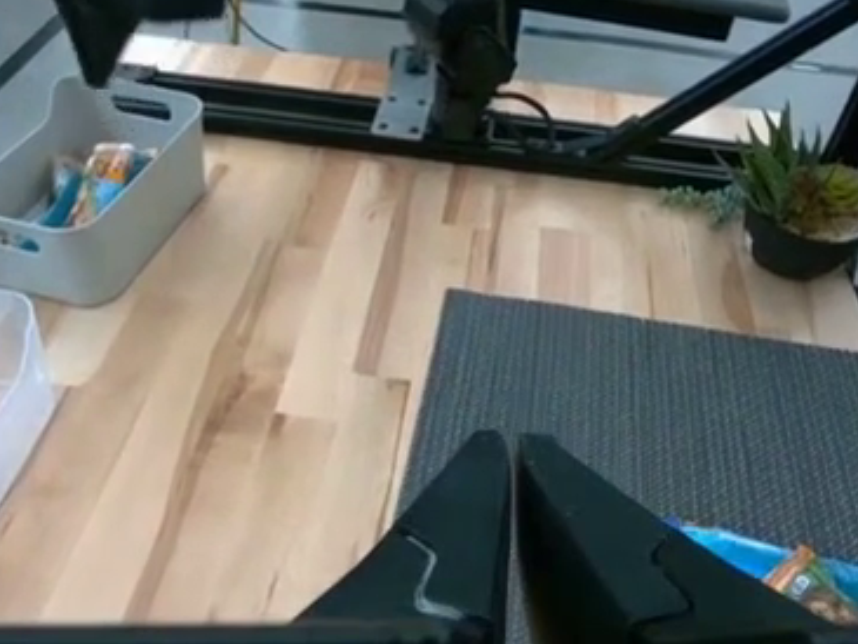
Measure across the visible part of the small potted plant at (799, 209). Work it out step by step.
Actual span ≈ 11.8 cm
Opposite edges: (741, 157), (849, 254)
Span in pixels = √((849 - 741)² + (254 - 157)²) = 145 px
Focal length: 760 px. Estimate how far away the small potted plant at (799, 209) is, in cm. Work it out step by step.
Distance from the camera = focal length × actual span / span in pixels = 760 × 11.8 / 145 = 61.8 cm
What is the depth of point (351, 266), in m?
0.626
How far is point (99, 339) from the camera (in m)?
0.555
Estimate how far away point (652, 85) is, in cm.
242.9
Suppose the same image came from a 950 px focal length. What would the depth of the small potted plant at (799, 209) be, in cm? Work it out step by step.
Distance from the camera = focal length × actual span / span in pixels = 950 × 11.8 / 145 = 77.3 cm
